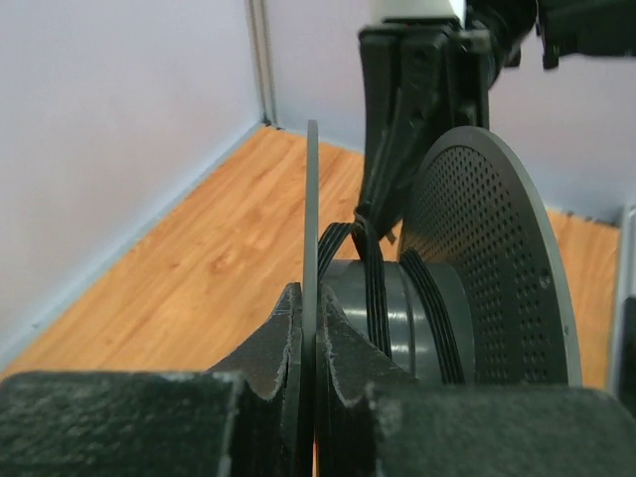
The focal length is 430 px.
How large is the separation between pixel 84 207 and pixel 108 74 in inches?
7.79

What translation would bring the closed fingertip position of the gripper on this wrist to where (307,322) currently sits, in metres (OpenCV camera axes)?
(0.001, 0.002, -0.042)

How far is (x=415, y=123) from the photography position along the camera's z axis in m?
0.250

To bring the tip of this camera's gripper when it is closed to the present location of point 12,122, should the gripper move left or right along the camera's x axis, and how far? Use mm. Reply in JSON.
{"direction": "left", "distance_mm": 366}

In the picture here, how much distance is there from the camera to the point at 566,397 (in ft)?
0.107

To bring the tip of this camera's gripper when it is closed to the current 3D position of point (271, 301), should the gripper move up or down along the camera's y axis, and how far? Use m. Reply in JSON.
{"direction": "down", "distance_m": 0.074}

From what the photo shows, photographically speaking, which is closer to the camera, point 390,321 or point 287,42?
point 390,321

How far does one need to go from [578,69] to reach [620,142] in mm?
143

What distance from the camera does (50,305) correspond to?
2.087ft

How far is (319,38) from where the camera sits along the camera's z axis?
814 mm

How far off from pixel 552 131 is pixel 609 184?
0.458 feet

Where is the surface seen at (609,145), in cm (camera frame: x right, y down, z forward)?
(47.4, -15.1, 69.9)

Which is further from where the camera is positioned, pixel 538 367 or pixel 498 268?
pixel 498 268

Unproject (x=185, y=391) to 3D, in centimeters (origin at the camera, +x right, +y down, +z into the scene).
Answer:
(-1.0, 1.2, 3.2)

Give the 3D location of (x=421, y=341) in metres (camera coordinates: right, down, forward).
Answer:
(0.039, 0.039, 0.161)

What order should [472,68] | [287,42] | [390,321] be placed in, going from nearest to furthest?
[390,321] → [472,68] → [287,42]

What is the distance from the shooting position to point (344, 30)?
78.2 cm

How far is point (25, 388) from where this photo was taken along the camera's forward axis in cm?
3.2

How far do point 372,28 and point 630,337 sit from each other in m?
0.554

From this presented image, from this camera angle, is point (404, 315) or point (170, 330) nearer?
point (404, 315)

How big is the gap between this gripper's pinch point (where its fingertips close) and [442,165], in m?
0.088

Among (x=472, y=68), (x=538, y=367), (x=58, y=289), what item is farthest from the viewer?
(x=58, y=289)

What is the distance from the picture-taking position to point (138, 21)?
0.619 m

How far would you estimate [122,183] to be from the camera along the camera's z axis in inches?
27.12

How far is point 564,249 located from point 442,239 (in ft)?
1.984

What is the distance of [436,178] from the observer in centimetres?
19.5

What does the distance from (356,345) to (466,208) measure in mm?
95
